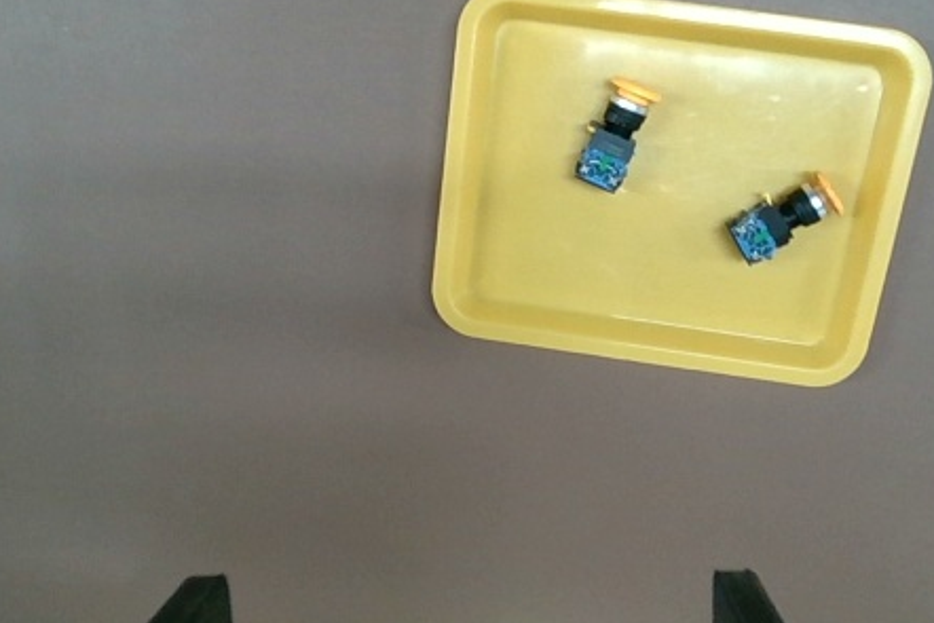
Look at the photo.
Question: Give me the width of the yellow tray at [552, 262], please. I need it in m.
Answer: 0.339 meters

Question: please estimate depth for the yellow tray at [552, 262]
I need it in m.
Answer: 0.651 meters

